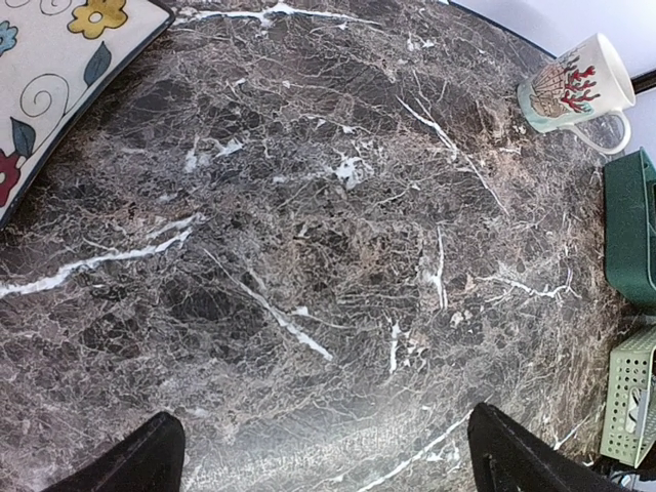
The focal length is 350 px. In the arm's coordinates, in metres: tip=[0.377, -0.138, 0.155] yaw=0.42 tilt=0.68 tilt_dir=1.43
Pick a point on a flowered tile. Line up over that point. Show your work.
Flowered tile: at (65, 48)
Where the gripper would land: (240, 359)
Error right in the image ≈ -0.149 m
Error up in the image ≈ 0.213 m
Image right, in the arm's axes = (cos(yaw), sin(yaw)) = (cos(0.42), sin(0.42)) = (0.913, 0.408)
Image up, in the arm's axes = (-sin(yaw), cos(yaw)) = (-0.408, 0.913)
Move = error right × image right + error up × image up = -0.149 × (0.913, 0.408) + 0.213 × (-0.408, 0.913) = (-0.223, 0.134) m
Target = tip + move = (0.377, -0.138) + (-0.223, 0.134) = (0.154, -0.004) m
Distance to move = √((-0.223)² + 0.134²) = 0.260 m
Lined up already (within 0.02 m)? 0.260 ≥ 0.02, so no
